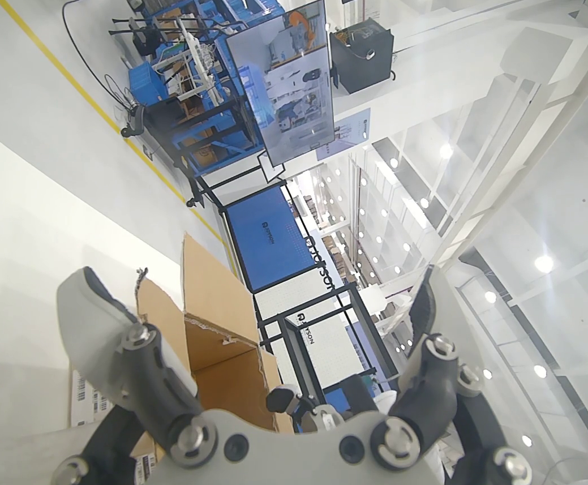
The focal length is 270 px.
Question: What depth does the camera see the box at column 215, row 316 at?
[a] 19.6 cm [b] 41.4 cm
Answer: b

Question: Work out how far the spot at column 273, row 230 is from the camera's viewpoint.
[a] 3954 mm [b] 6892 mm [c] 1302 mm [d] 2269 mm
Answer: a

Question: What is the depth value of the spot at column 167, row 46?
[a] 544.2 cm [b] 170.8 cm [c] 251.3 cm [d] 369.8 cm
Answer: d

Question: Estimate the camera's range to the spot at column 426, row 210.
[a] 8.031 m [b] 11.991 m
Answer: a

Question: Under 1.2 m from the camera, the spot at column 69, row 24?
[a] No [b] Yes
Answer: a

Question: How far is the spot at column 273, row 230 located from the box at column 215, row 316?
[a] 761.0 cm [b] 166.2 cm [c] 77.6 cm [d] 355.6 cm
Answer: d

